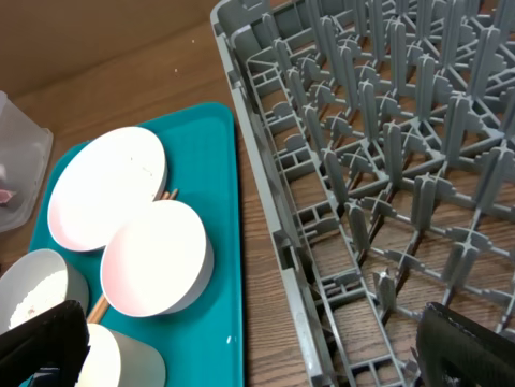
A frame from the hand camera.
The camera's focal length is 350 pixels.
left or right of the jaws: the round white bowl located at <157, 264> left
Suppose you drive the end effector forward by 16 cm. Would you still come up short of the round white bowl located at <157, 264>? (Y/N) Y
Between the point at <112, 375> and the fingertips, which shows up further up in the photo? the fingertips
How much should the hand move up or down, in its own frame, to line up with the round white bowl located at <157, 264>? down by 15.8 cm
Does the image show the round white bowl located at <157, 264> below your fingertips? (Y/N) N
